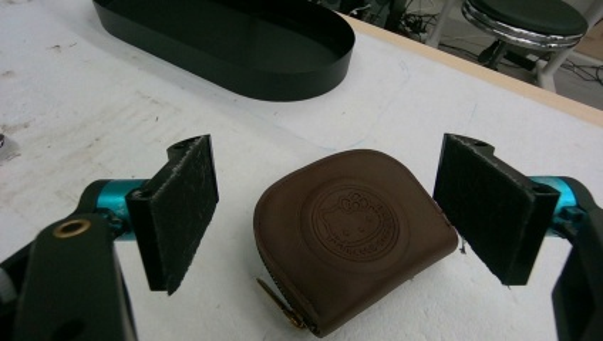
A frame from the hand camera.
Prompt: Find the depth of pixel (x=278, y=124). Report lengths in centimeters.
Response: 25.4 cm

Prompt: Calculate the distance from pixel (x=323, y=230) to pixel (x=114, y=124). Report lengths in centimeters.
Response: 18.4 cm

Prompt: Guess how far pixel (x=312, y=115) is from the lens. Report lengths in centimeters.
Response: 26.5 cm

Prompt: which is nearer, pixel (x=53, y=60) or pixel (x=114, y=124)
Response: pixel (x=114, y=124)

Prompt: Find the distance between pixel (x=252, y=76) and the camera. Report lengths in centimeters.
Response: 25.6 cm

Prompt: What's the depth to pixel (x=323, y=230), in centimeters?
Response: 16.1 cm

